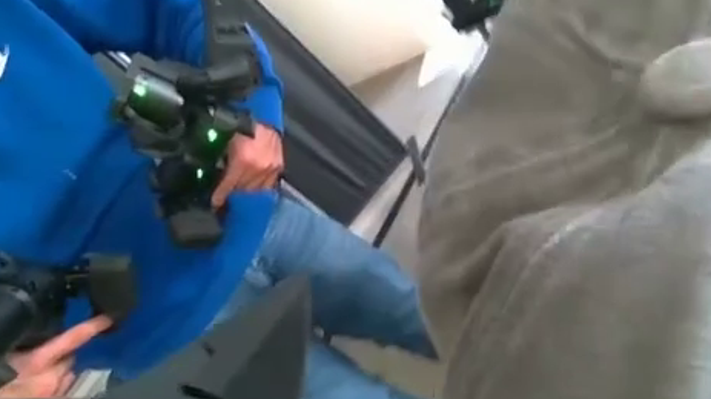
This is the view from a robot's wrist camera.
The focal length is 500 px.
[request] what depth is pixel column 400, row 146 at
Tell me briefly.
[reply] The camera is 2.587 metres from pixel column 400, row 146.
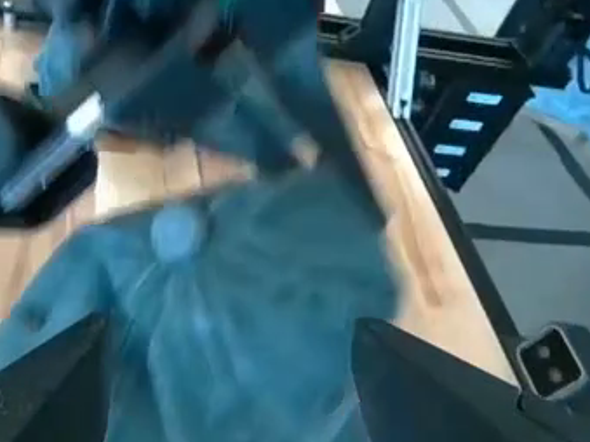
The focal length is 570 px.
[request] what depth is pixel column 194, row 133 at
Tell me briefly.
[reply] The camera is 0.170 metres from pixel column 194, row 133.
